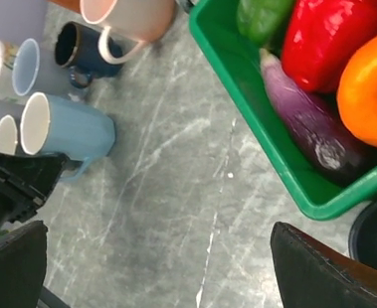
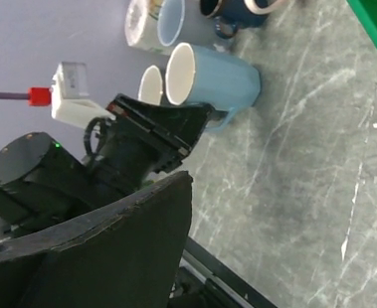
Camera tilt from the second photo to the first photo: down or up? Up.
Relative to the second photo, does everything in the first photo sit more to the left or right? Left.
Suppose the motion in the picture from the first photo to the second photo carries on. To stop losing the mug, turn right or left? Right.
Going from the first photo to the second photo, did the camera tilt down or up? Down.
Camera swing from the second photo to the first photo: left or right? Right.
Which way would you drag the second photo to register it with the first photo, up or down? Down.
